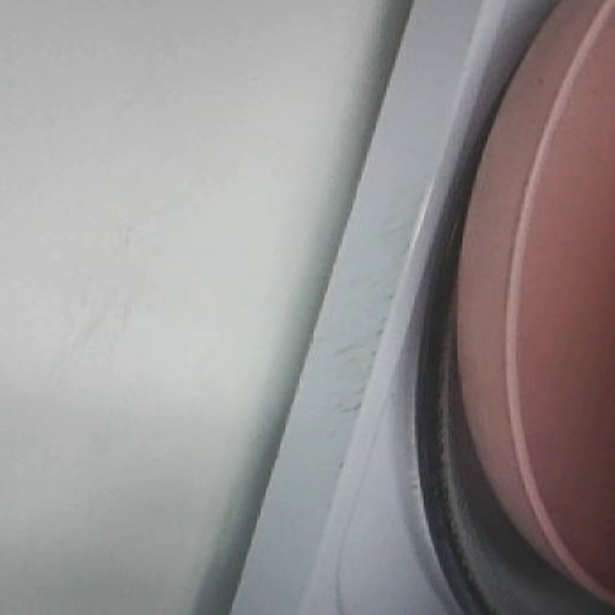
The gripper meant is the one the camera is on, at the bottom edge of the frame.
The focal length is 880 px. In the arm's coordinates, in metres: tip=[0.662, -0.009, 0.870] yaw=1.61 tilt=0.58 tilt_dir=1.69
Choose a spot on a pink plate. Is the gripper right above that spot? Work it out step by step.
Pink plate: at (589, 332)
Going straight down, the gripper lands at: (16, 360)
Offset right in the picture ≈ 0.152 m
Offset up in the picture ≈ -0.002 m
Picture right, in the arm's axes = (cos(yaw), sin(yaw)) = (cos(1.61), sin(1.61)) = (-0.039, 0.999)
Picture up, in the arm's axes = (-sin(yaw), cos(yaw)) = (-0.999, -0.039)
Move = offset right × picture right + offset up × picture up = 0.152 × (-0.039, 0.999) + (-0.002) × (-0.999, -0.039) = (-0.004, 0.152) m
Goal = tip + move = (0.662, -0.009) + (-0.004, 0.152) = (0.658, 0.143) m
Distance to move = √((-0.004)² + 0.152²) = 0.152 m
Lined up (within 0.02 m)? 0.152 ≥ 0.02, so no
